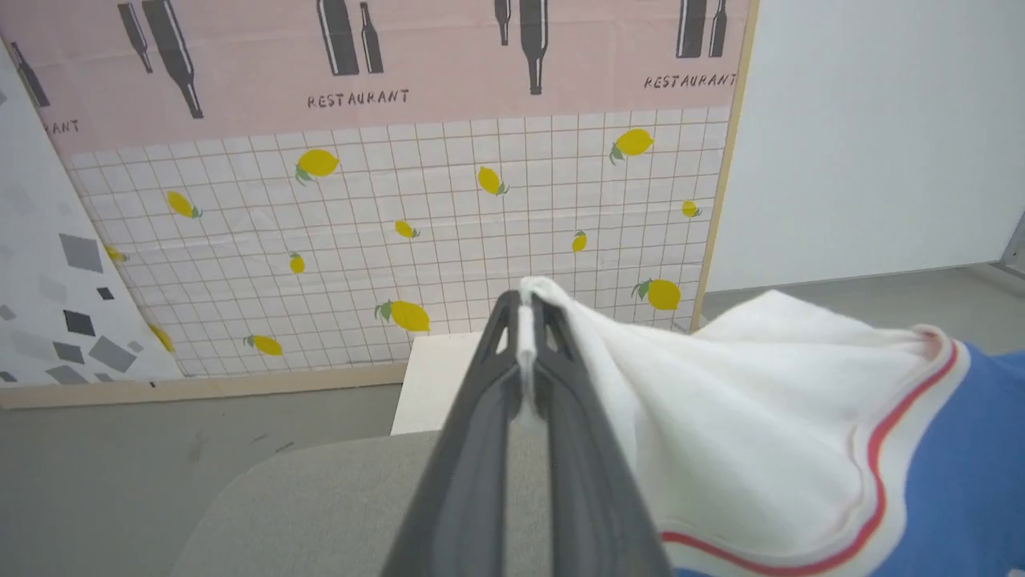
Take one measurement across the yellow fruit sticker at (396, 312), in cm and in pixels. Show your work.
True span ~ 11.1 cm
Edges: (375, 307), (429, 322)
Span in the image = sqrt((429 - 375)**2 + (322 - 307)**2) = 56 px
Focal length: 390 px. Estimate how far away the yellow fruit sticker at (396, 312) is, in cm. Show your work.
Depth = focal length * true span / span in the image = 390 * 11.1 / 56 = 77.3 cm
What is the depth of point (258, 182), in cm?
66.0
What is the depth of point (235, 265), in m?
0.73
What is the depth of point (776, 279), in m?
1.02
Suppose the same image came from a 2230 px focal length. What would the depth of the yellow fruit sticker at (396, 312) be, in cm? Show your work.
Depth = focal length * true span / span in the image = 2230 * 11.1 / 56 = 442.0 cm
